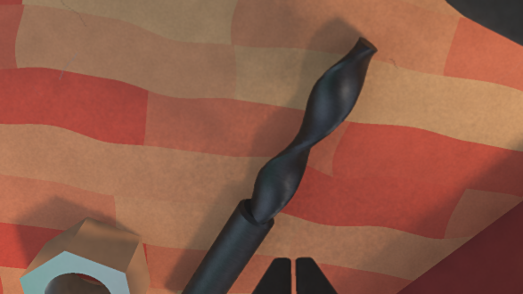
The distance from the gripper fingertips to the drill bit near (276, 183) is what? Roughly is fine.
roughly 0.03 metres
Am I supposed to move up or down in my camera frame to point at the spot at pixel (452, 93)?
up
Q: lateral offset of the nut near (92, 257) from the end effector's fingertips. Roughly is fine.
left 0.06 metres
